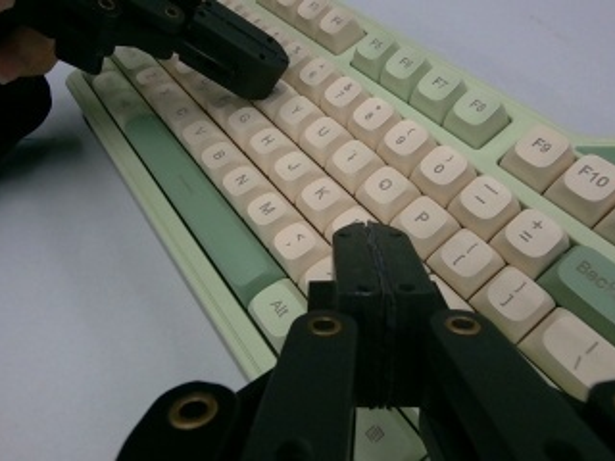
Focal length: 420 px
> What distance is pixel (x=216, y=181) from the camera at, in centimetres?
Somewhere near 17.4 cm.
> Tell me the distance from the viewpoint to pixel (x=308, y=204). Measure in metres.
It's 0.154 m away.
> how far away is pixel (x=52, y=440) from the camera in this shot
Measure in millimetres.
Looks like 158 mm.
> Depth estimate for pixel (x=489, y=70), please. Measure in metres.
Around 0.213 m.
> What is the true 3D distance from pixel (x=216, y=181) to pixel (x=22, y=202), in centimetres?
Best guess: 12.8 cm.
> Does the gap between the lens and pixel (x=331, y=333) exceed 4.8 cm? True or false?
true
